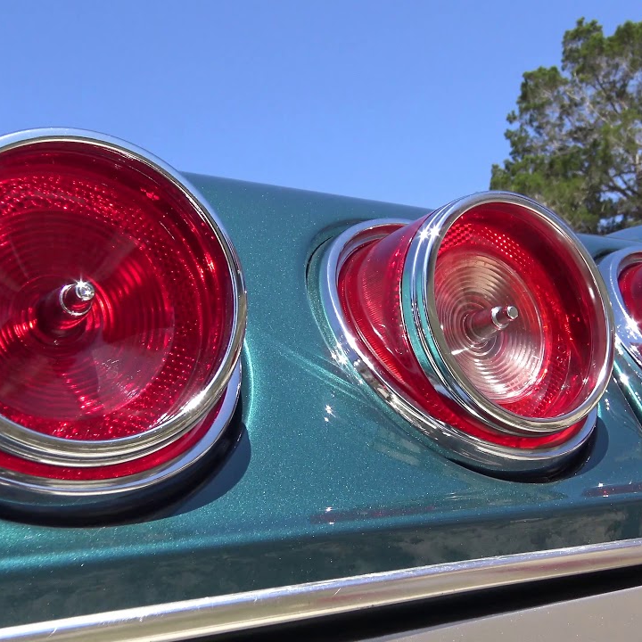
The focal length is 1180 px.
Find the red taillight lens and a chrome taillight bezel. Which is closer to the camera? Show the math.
Red taillight lens: pixel (43, 322), depth ≈ 40.5 cm
Chrome taillight bezel: pixel (441, 358), depth ≈ 47.3 cm
Depths: 40.5 < 47.3
Answer: red taillight lens
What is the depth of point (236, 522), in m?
0.414
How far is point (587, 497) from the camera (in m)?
0.493
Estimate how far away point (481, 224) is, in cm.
52.7
